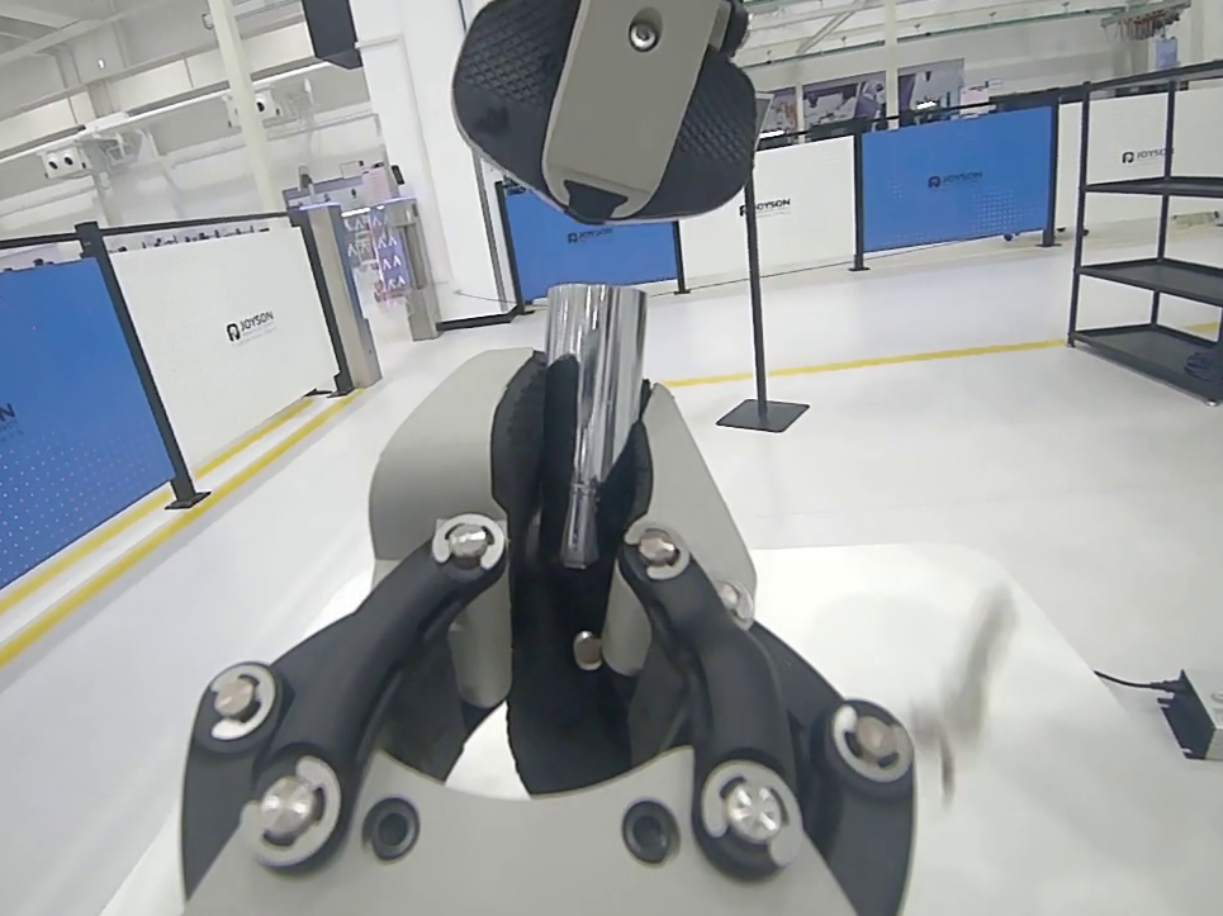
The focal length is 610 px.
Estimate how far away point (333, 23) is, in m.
4.67
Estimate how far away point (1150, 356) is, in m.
2.19
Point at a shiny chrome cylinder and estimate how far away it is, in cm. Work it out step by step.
Position in the image: (597, 324)
Edge pixels: (588, 565), (597, 285)
Size in the image = √((597 - 588)² + (565 - 285)²) = 280 px
Actual size ≈ 4.9 cm
Distance = focal length × actual size / size in the image = 610 × 4.9 / 280 = 10.7 cm
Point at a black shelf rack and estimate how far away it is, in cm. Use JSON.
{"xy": [1155, 349], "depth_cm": 223.7}
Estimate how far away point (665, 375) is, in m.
3.14
